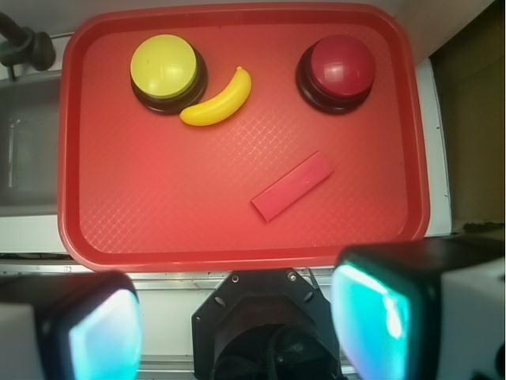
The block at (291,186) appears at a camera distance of 0.28 m.
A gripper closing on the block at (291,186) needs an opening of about 0.03 m.
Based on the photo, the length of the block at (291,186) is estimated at 0.09 m.
